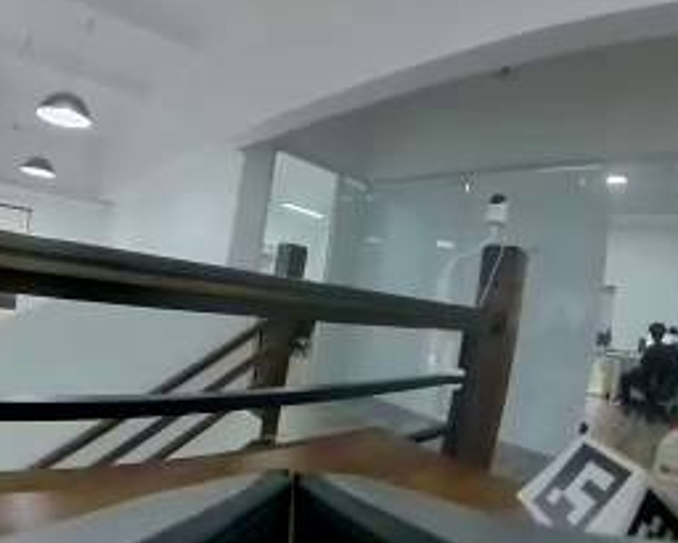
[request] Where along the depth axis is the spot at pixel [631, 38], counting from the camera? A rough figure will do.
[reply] 136 centimeters
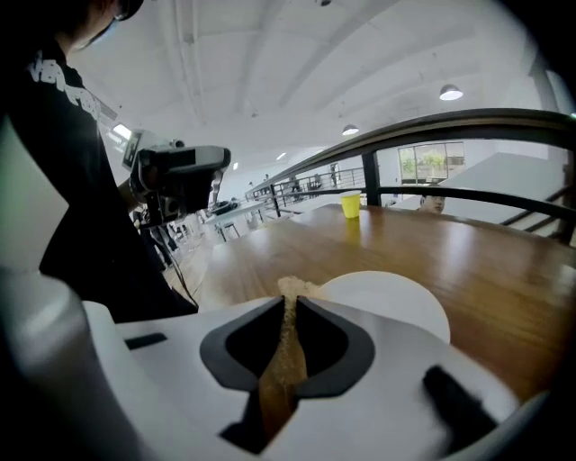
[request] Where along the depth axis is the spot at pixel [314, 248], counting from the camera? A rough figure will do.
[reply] 31 centimeters
